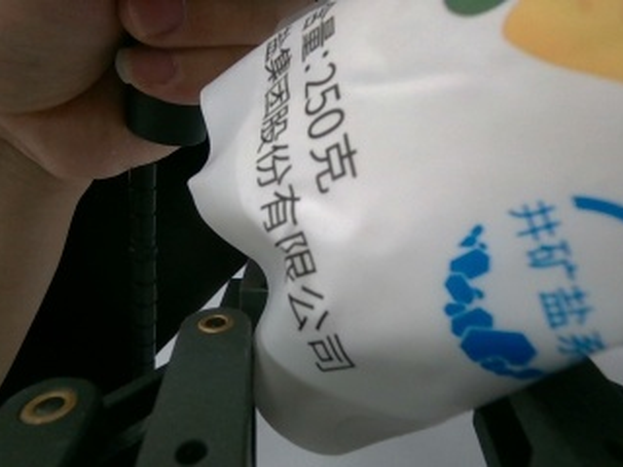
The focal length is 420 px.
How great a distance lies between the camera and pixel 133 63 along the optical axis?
0.132 metres

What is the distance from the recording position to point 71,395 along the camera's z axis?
6.3cm

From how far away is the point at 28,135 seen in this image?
0.486 ft

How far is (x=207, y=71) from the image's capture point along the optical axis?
0.435ft

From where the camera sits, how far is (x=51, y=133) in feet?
0.485

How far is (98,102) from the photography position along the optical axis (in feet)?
0.484

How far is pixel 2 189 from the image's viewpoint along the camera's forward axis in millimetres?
172

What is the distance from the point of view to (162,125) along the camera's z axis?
0.148 meters
